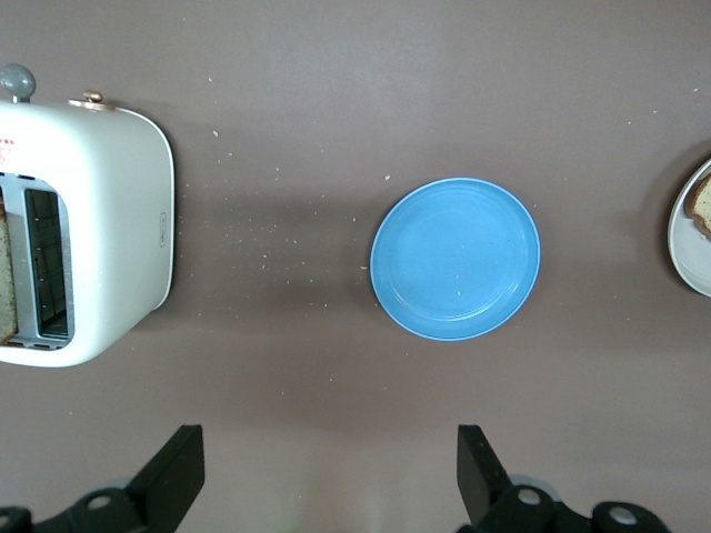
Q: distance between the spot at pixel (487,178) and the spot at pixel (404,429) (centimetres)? Best guess: 35.6cm.
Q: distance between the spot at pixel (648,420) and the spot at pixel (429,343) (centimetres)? Best guess: 34.2cm.
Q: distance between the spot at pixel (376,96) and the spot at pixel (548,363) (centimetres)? Best guess: 40.7cm.
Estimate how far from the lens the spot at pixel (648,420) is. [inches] The camera is 23.8in from the spot at pixel (648,420).
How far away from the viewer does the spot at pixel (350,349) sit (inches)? 22.1in.
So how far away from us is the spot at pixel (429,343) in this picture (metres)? Its depth is about 0.562m.
